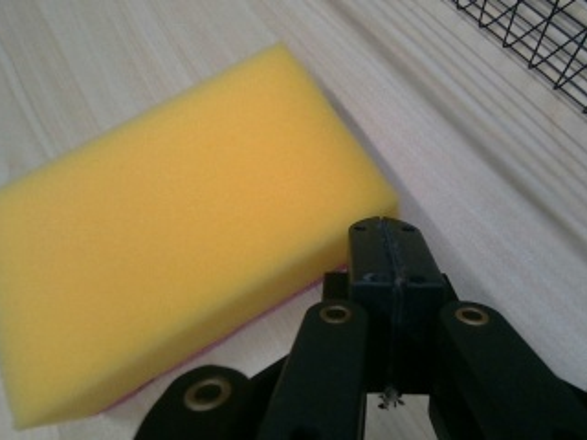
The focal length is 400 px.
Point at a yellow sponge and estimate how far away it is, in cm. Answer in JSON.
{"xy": [156, 237], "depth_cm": 10.9}
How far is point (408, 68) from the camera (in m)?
0.154
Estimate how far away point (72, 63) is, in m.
0.180
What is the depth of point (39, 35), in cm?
19.0
